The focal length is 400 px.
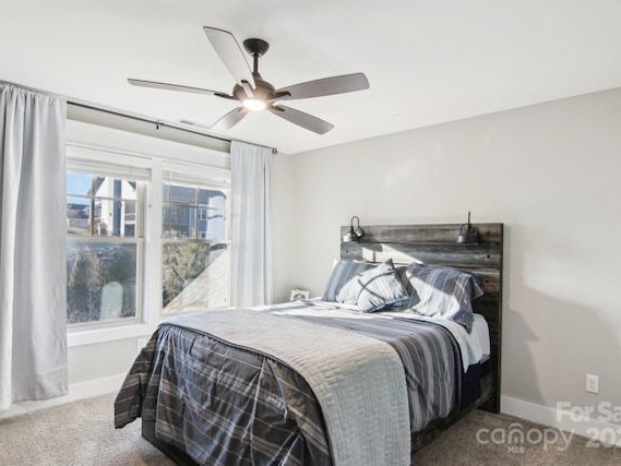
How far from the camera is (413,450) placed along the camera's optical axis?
213 cm

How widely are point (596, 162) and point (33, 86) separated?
161 inches

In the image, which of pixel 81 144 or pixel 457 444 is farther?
pixel 81 144

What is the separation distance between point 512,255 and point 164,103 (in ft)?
9.94

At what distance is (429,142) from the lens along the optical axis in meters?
3.62

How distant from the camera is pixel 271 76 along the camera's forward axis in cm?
265

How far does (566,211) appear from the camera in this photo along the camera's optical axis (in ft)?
9.28

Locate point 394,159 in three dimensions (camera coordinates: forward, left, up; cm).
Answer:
(388, -83, 72)

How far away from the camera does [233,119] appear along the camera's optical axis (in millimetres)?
2703

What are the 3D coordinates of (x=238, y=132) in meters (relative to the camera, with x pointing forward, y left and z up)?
(4.03, 0.73, 1.02)

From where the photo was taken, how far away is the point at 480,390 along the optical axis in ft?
9.29

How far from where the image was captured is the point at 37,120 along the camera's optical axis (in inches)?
118

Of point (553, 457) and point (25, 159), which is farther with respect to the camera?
point (25, 159)

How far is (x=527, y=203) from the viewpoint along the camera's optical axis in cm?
302

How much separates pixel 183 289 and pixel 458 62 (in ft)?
10.5

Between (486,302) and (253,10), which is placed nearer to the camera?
(253,10)

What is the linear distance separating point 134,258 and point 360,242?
219cm

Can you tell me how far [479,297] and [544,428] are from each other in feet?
3.32

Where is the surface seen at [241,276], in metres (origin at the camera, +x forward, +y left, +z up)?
(4.28, 0.74, -0.47)

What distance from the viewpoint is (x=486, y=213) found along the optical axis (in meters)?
3.24

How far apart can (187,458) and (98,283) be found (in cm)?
193

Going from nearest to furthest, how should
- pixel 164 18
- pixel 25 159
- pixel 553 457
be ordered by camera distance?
pixel 164 18, pixel 553 457, pixel 25 159

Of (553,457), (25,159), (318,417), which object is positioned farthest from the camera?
(25,159)
